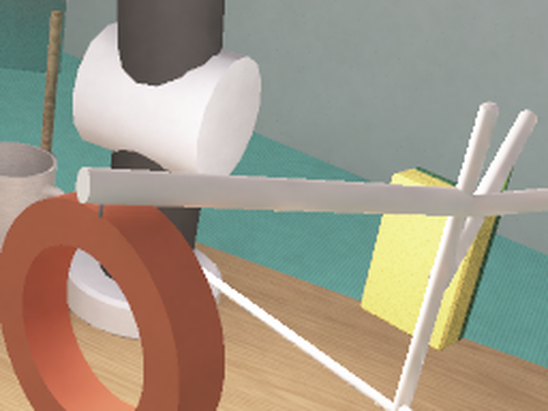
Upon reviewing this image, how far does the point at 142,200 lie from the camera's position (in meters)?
0.345

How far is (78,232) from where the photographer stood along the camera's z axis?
1.173 feet

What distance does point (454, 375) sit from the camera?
0.853 m

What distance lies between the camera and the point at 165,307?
33.4 cm

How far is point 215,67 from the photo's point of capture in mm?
736

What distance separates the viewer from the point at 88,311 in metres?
0.805
